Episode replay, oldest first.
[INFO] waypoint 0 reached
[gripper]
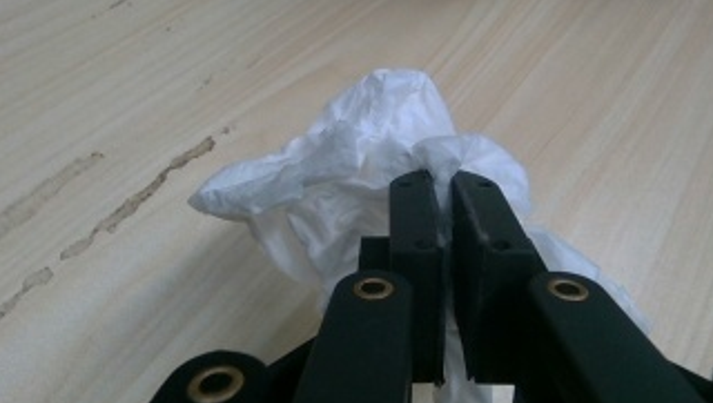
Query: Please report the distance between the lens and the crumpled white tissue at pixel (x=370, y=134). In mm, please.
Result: ~128 millimetres.
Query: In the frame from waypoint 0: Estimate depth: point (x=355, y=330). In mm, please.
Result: ~64 millimetres.
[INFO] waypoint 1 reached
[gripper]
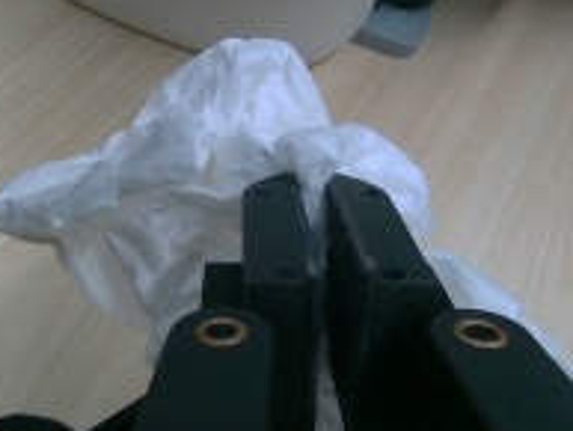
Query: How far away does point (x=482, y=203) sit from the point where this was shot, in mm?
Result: ~290 millimetres.
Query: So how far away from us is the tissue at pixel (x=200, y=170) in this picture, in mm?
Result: ~122 millimetres.
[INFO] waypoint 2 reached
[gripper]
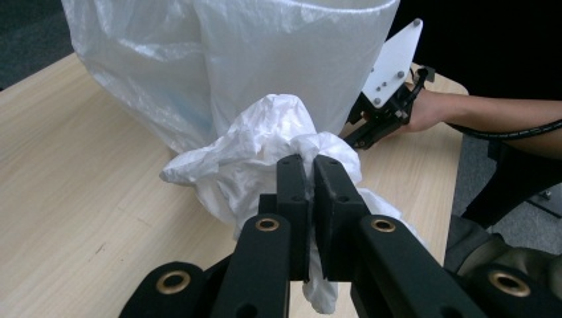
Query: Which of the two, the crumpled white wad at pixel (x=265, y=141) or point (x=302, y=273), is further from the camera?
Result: The crumpled white wad at pixel (x=265, y=141).
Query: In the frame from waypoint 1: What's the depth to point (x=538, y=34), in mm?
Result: ~360 millimetres.
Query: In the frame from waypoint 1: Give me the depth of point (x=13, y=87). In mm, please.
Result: ~260 millimetres.
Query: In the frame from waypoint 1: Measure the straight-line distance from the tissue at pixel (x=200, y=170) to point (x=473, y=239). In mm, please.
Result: ~184 millimetres.
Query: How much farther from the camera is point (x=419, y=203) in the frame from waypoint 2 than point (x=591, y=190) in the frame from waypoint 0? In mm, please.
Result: 207 millimetres.
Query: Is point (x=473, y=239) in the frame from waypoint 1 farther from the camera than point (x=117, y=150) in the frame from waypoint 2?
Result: No.
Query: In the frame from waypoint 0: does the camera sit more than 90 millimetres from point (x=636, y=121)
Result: Yes.
